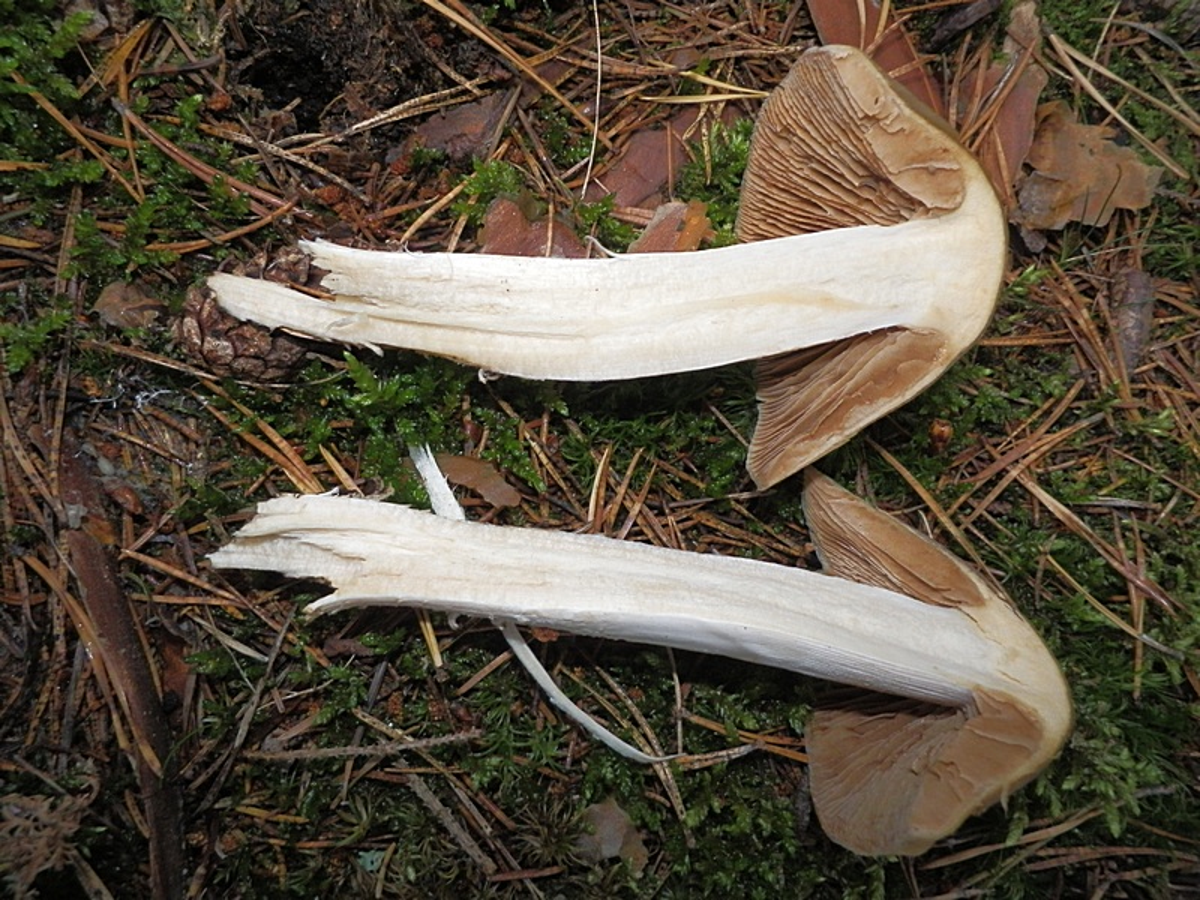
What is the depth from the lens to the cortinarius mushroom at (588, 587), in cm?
21.8
